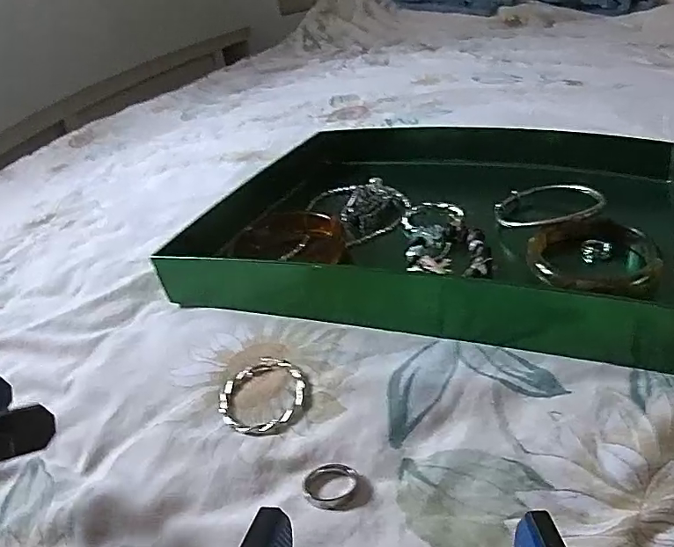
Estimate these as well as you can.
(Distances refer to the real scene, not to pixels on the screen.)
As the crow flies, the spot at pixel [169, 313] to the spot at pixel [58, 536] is 16 centimeters.
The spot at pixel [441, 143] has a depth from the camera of 43 centimeters.
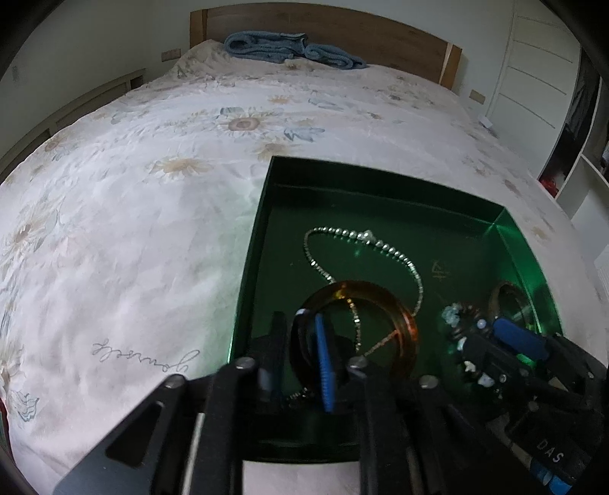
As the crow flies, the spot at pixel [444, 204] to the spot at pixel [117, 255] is 33 centimeters.
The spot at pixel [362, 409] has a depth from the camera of 6 centimeters.
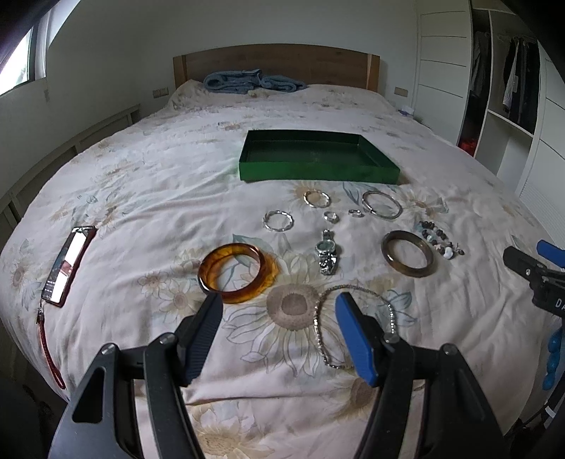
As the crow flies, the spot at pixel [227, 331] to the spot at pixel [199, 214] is 18 centimeters.
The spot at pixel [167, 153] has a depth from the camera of 50 centimeters.
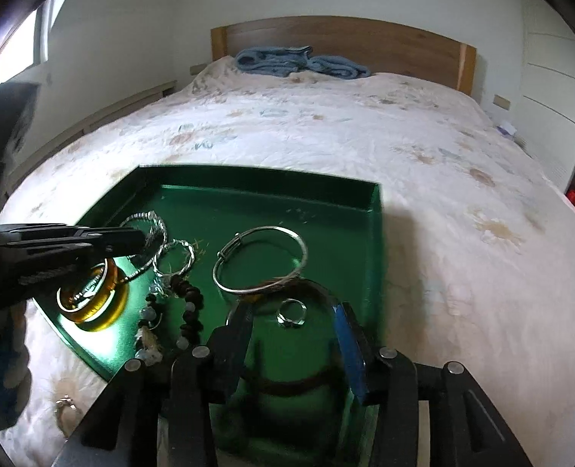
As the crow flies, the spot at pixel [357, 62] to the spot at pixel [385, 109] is 91 centimeters.
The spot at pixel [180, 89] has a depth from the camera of 166 centimeters.
